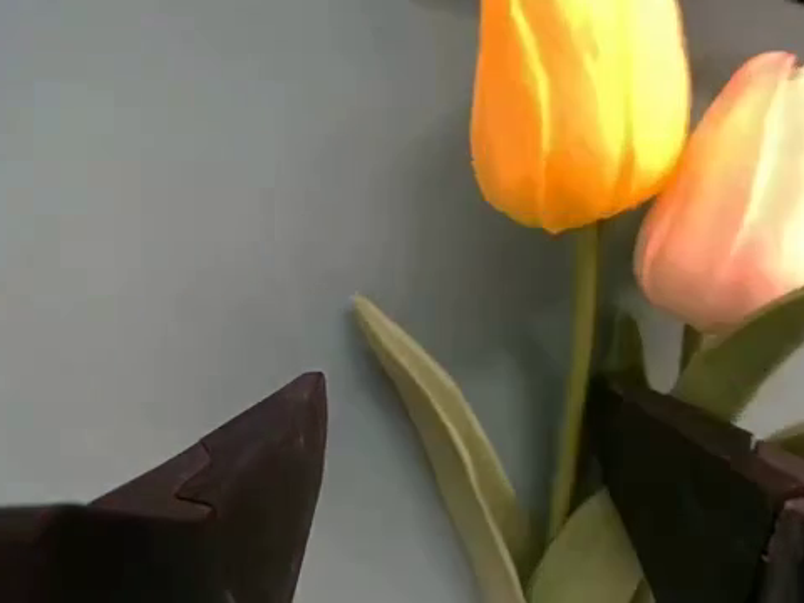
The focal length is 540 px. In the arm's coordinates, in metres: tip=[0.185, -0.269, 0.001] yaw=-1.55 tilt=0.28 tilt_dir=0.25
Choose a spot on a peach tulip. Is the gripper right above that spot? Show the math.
Peach tulip: pixel (759, 185)
Spot straight below the gripper: (469, 376)
Offset right in the image ≈ 0.048 m
Offset up in the image ≈ 0.041 m
Image right, in the arm's axes = (cos(yaw), sin(yaw)) = (cos(-1.55), sin(-1.55)) = (0.021, -1.000)
Image up, in the arm's axes = (-sin(yaw), cos(yaw)) = (1.000, 0.021)
Move = offset right × image right + offset up × image up = 0.048 × (0.021, -1.000) + 0.041 × (1.000, 0.021) = (0.042, -0.047) m
Target = tip + move = (0.185, -0.269) + (0.042, -0.047) = (0.227, -0.316) m
Distance to move = √(0.042² + (-0.047)²) = 0.063 m
Lined up (within 0.02 m)? 0.063 ≥ 0.02, so no
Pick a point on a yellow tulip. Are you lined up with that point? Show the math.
Yellow tulip: pixel (577, 109)
Spot straight below the gripper: (469, 376)
Offset right in the image ≈ 0.015 m
Offset up in the image ≈ 0.051 m
Image right, in the arm's axes = (cos(yaw), sin(yaw)) = (cos(-1.55), sin(-1.55)) = (0.021, -1.000)
Image up, in the arm's axes = (-sin(yaw), cos(yaw)) = (1.000, 0.021)
Move = offset right × image right + offset up × image up = 0.015 × (0.021, -1.000) + 0.051 × (1.000, 0.021) = (0.051, -0.014) m
Target = tip + move = (0.185, -0.269) + (0.051, -0.014) = (0.236, -0.283) m
Distance to move = √(0.051² + (-0.014)²) = 0.053 m
Lined up (within 0.02 m)? 0.053 ≥ 0.02, so no
